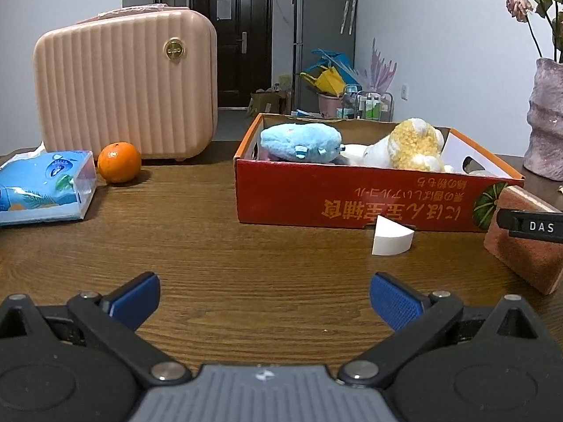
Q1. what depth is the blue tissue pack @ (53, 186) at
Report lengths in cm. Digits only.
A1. 31.3

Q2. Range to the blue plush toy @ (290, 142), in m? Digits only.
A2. 0.334

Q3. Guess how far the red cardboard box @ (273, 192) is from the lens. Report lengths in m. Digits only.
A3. 0.323

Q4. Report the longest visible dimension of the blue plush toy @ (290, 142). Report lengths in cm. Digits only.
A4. 8.6

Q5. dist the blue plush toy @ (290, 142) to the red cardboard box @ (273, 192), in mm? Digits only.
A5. 55

